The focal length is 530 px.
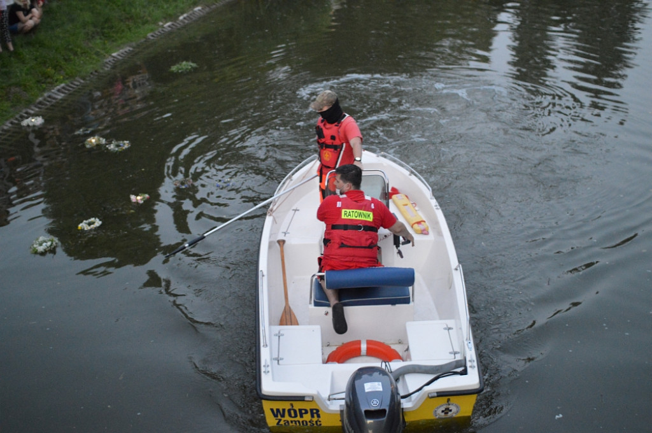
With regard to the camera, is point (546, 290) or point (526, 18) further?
point (526, 18)

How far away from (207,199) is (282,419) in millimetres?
4569

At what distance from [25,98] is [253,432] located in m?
10.1

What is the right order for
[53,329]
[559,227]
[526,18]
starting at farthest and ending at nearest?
[526,18]
[559,227]
[53,329]

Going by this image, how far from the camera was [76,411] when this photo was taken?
4.79 metres

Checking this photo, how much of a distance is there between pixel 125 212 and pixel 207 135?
271 cm

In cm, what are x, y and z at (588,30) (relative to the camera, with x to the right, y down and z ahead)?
(704, -498, 1432)

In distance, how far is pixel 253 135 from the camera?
9.89 metres

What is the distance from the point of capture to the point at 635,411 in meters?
4.52

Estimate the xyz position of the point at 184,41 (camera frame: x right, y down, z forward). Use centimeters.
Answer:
(-408, -506, 1538)

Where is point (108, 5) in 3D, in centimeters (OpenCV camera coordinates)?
(-632, -614, 1551)

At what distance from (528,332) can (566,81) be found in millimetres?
7831

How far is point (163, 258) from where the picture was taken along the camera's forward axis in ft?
22.2

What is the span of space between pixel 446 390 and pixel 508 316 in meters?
2.00

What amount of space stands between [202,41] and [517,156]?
10138 millimetres

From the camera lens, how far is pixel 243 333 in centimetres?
551

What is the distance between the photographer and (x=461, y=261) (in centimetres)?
647

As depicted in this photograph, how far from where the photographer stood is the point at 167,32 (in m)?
16.1

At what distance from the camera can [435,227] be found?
6121mm

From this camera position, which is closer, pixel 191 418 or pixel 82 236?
pixel 191 418

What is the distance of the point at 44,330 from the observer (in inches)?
226

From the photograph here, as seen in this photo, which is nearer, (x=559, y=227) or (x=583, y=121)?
(x=559, y=227)

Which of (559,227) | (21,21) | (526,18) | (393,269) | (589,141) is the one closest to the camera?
(393,269)
